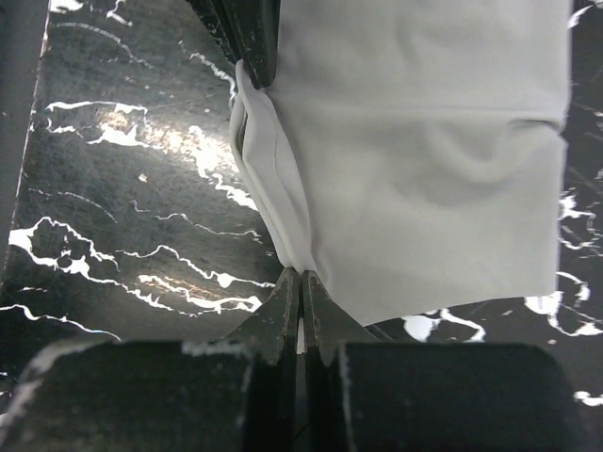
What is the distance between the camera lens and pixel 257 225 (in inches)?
6.75

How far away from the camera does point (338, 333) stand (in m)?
0.081

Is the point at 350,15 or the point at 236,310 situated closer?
the point at 350,15

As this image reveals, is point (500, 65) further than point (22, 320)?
No

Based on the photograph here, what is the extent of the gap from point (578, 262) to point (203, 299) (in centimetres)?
18.2

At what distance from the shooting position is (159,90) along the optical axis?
15.9 centimetres

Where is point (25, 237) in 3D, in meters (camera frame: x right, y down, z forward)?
(-0.131, 0.004, 0.172)

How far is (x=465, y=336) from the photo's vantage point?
18.4cm

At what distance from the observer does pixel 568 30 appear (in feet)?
0.506

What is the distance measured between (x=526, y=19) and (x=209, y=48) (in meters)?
0.133

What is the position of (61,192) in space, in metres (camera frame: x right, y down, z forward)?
(-0.112, -0.017, 0.168)

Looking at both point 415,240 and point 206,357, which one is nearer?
point 206,357

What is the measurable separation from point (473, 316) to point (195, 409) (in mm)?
180

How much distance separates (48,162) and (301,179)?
0.114 m

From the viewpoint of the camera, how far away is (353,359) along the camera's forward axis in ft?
0.107

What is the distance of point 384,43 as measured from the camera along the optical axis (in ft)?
0.510

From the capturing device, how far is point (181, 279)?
176 millimetres

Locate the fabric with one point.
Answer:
[424,160]
